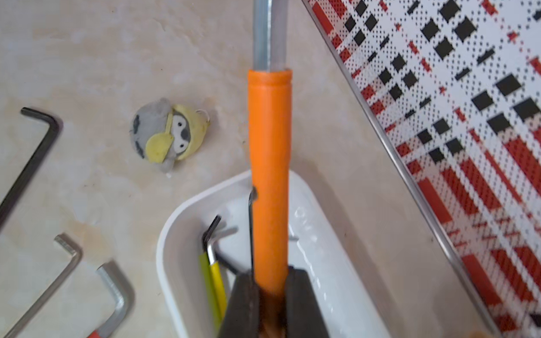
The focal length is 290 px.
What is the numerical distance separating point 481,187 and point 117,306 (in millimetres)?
453

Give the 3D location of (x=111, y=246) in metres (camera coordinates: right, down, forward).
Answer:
(-0.163, 0.072, 0.306)

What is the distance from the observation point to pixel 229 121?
39.6cm

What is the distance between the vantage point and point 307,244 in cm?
35.8

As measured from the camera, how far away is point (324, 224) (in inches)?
12.76

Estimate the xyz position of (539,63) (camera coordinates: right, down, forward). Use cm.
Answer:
(28.1, -10.3, 29.4)

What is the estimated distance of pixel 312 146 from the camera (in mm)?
427

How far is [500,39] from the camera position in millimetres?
314

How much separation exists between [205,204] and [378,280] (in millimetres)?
242

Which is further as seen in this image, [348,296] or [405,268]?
[405,268]

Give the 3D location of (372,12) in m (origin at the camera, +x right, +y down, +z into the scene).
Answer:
(0.164, -0.237, 0.445)

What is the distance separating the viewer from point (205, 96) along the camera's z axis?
39.9 centimetres

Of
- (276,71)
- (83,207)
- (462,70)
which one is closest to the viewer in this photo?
(276,71)

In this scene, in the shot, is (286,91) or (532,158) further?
(532,158)

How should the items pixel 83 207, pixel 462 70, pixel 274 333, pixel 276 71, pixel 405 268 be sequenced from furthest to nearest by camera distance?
pixel 405 268, pixel 462 70, pixel 83 207, pixel 274 333, pixel 276 71

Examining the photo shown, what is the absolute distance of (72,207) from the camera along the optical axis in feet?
1.005

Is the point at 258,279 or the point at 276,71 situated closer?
the point at 276,71

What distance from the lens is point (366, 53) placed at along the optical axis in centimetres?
48.1

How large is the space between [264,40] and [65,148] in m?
0.338

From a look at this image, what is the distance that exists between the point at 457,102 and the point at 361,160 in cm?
14.6

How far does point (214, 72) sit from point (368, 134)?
10.31 inches

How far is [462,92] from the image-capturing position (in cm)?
37.2

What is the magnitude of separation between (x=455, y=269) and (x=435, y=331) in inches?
3.98
